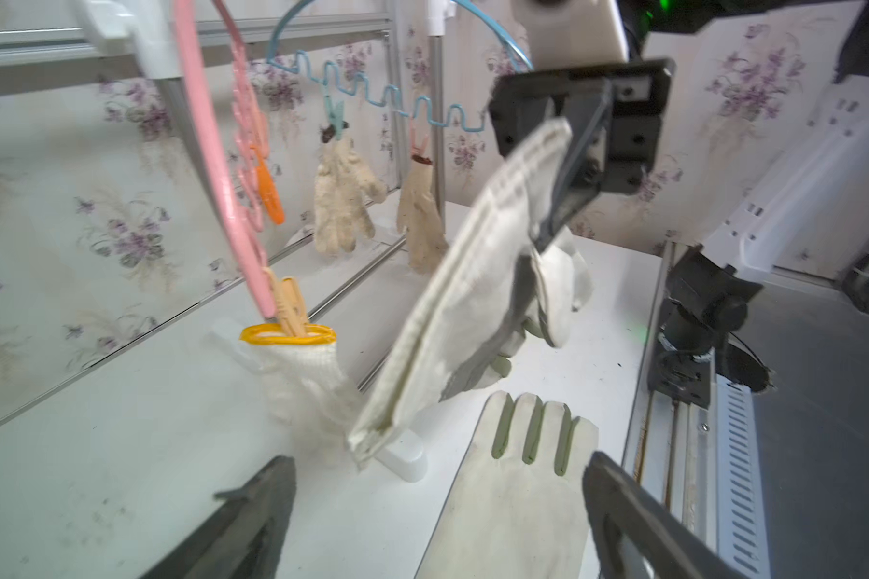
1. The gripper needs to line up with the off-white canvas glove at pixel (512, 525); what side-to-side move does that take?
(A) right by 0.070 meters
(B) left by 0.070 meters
A
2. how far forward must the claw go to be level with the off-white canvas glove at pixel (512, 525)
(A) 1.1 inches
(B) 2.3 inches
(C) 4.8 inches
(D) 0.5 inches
C
